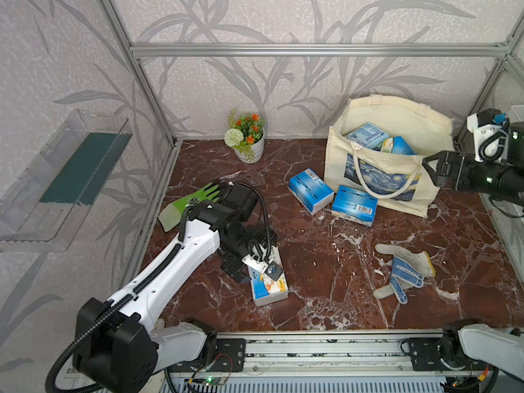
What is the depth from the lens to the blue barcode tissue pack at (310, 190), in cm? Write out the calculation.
True span ≈ 15.5 cm
Edges: (294, 174), (327, 207)
Span in pixels = √((327 - 294)² + (207 - 174)²) = 47 px
Focal length ≈ 300 px
Distance from the camera = focal length × true span / span in pixels = 300 × 15.5 / 47 = 98.9 cm
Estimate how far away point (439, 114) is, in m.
0.906
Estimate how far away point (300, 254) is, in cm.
92.6
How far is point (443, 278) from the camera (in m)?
0.878
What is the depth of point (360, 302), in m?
0.831
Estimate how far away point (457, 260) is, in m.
0.920
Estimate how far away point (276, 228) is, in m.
0.979
